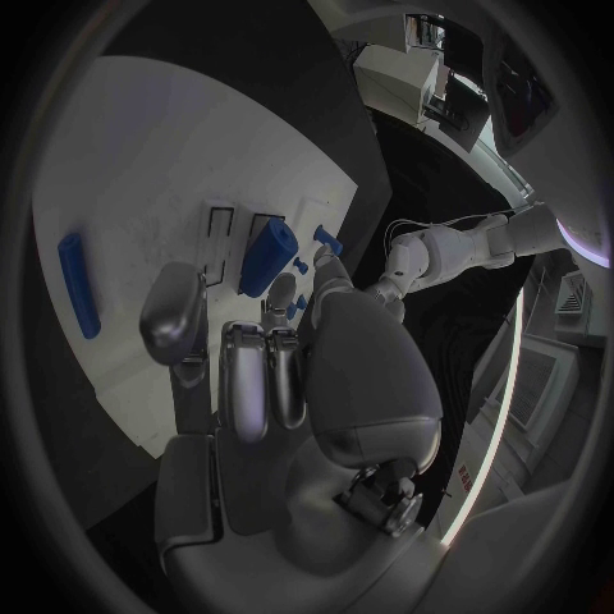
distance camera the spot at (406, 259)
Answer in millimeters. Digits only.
305
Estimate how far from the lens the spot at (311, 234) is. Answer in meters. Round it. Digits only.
0.24
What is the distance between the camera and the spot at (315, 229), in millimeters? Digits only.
244
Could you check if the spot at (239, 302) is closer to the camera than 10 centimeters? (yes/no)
no
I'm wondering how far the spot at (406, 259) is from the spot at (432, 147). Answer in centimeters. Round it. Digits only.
130
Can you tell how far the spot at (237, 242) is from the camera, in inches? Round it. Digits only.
5
